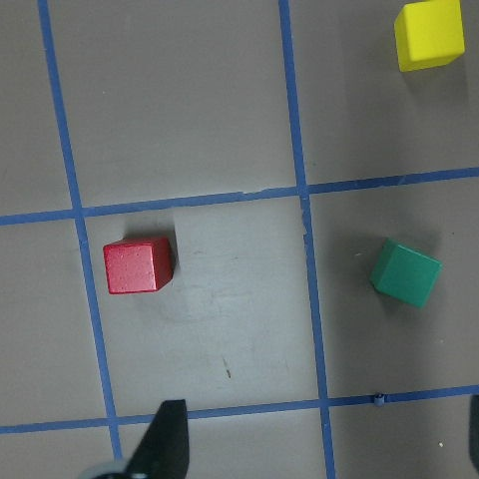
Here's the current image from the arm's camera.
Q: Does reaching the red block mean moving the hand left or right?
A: left
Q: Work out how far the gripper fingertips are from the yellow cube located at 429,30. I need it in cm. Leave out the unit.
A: 36.9
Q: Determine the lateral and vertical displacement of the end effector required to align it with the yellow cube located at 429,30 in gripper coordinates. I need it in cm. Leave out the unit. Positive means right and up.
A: [11.3, 21.8]
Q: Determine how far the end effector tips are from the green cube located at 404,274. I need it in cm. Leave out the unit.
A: 30.1
